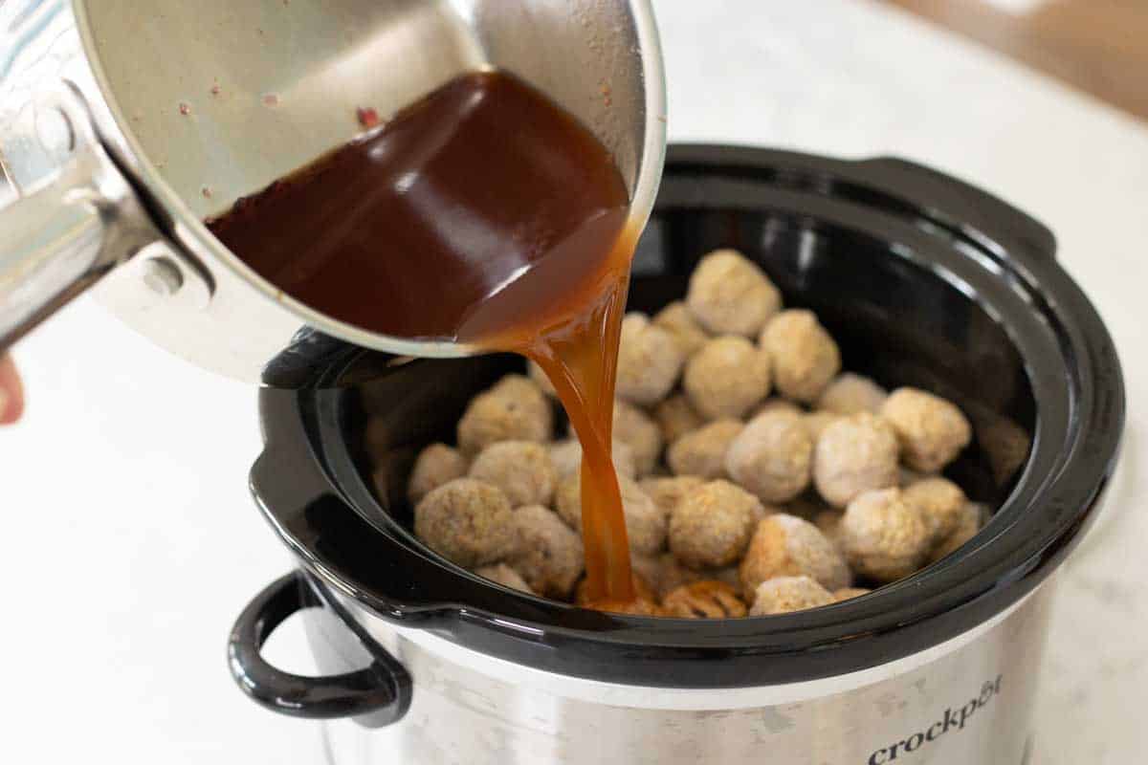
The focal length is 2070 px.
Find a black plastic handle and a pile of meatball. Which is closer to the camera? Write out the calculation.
Black plastic handle: pixel (308, 690), depth ≈ 61.9 cm
Pile of meatball: pixel (711, 466), depth ≈ 75.5 cm
Depths: 61.9 < 75.5
Closer: black plastic handle
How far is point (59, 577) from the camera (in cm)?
81.2
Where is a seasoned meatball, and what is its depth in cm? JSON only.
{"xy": [466, 523], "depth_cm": 67.2}
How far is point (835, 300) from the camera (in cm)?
77.9
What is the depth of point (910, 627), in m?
0.574
